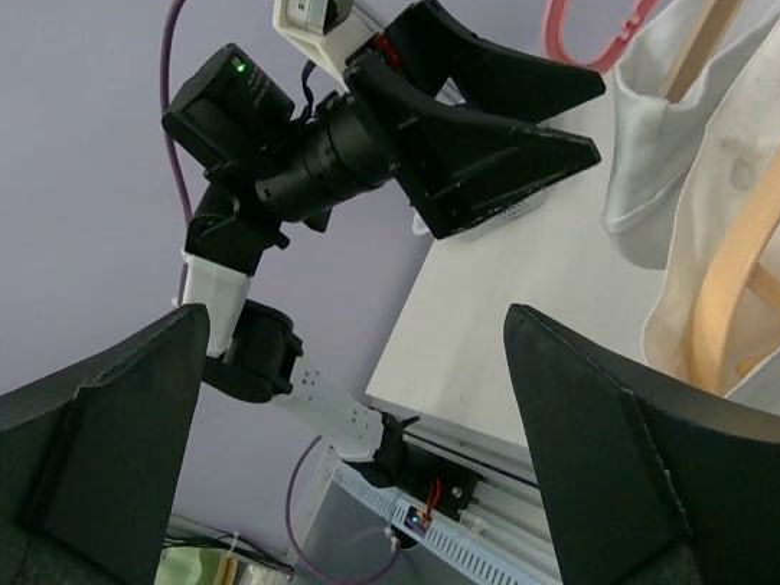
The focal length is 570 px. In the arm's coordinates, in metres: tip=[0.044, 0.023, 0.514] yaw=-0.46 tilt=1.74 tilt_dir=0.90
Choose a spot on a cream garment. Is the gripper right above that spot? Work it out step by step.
Cream garment: at (659, 131)
Where the gripper would land: right of the picture
Gap right in the picture: about 0.084 m, after correcting for the viewing angle (in raw pixels, the point is left of the landing spot)
Gap up in the picture: about 0.112 m
Picture right, in the arm's axes = (cos(yaw), sin(yaw)) = (cos(-0.46), sin(-0.46)) = (0.896, -0.444)
Picture up, in the arm's axes = (-sin(yaw), cos(yaw)) = (0.444, 0.896)
Move = gap right * picture right + gap up * picture up = 0.084 * (0.896, -0.444) + 0.112 * (0.444, 0.896) = (0.125, 0.063) m
New position = tip + move = (0.044, 0.023) + (0.125, 0.063) = (0.169, 0.086) m
Distance to move = sqrt(0.125^2 + 0.063^2) = 0.140 m
Lined up (within 0.02 m)? 0.140 >= 0.02, so no
